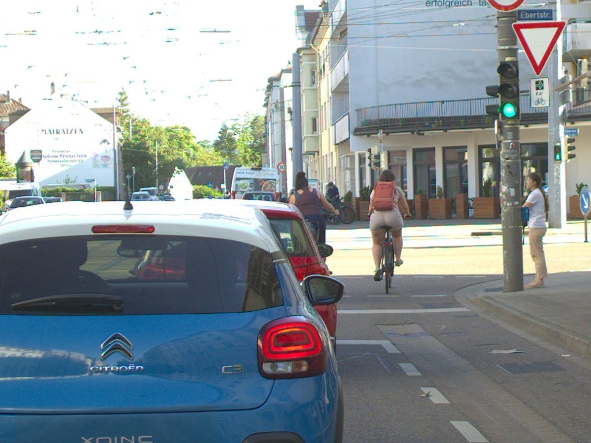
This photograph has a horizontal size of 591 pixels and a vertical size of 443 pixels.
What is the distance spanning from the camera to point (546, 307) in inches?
764

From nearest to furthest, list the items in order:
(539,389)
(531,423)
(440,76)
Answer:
1. (531,423)
2. (539,389)
3. (440,76)

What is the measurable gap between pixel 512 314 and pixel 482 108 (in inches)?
2134

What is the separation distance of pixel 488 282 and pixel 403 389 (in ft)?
44.2

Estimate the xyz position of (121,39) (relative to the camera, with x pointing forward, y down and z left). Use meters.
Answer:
(43.86, -4.66, 4.46)

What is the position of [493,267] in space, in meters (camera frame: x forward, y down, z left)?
(30.42, 0.82, -3.55)

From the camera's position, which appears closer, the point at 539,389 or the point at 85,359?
the point at 85,359

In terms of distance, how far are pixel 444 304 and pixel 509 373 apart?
8.23 m

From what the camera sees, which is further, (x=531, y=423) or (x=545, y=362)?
(x=545, y=362)

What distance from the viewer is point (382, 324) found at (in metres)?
19.6

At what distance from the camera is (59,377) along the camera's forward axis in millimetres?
6123

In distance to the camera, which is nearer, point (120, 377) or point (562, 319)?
point (120, 377)

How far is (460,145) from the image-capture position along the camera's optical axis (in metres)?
71.9

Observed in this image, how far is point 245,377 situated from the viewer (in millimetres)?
6176

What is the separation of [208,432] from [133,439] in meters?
0.27

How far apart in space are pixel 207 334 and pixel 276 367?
33 cm

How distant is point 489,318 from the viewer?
66.1ft

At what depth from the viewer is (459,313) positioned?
68.7ft

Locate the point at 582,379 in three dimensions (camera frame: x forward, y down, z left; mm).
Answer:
(13652, 1266, -2319)

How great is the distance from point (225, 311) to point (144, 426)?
53 cm

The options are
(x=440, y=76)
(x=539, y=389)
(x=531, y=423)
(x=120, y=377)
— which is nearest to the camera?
(x=120, y=377)

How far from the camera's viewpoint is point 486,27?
242 feet

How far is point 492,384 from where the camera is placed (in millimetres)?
13740
